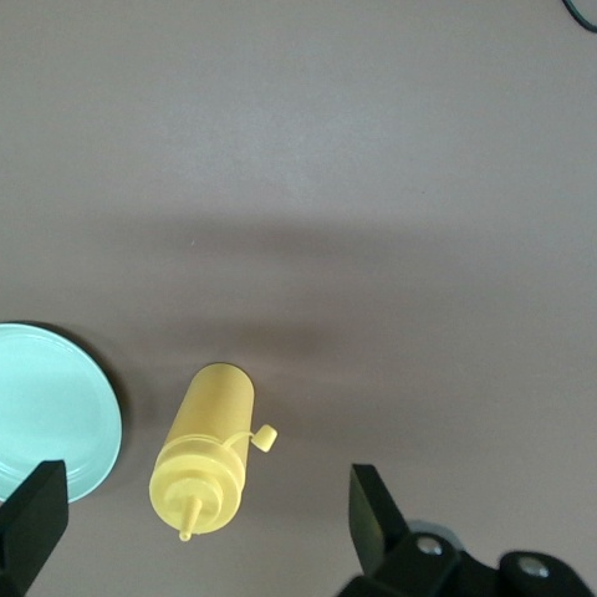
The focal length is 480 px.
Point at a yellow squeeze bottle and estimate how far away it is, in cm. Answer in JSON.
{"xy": [198, 478], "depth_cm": 30.8}
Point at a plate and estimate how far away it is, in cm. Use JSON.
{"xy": [19, 398], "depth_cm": 48.6}
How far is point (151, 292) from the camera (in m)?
0.458
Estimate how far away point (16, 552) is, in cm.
11.7
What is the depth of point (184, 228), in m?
0.442
